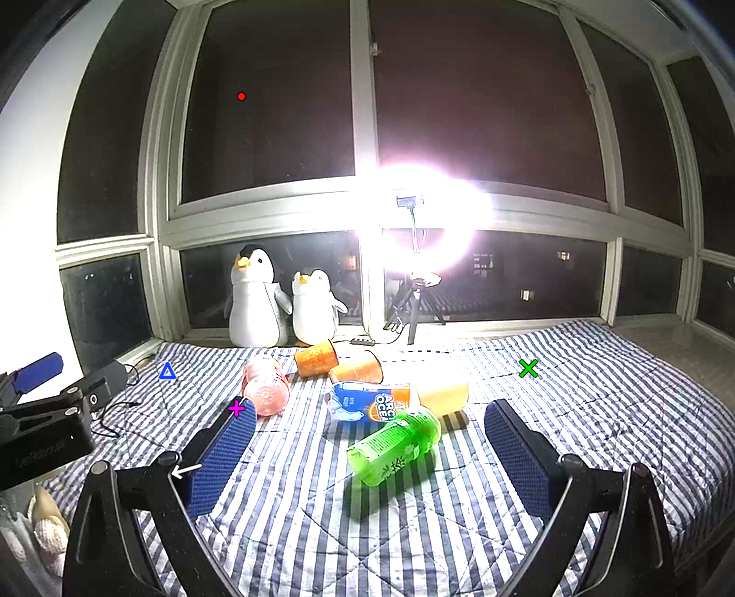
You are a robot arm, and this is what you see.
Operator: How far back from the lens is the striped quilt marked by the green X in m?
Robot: The depth is 0.569 metres.
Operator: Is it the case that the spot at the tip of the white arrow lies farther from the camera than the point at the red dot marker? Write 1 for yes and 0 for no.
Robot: 0
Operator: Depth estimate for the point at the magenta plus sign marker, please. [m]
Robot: Depth: 0.099 metres.
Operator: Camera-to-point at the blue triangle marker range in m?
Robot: 0.606 metres.
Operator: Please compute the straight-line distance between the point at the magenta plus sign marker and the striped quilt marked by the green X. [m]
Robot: I'd say 0.631 metres.
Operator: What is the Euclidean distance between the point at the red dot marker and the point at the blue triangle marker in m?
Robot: Roughly 0.870 metres in a straight line.
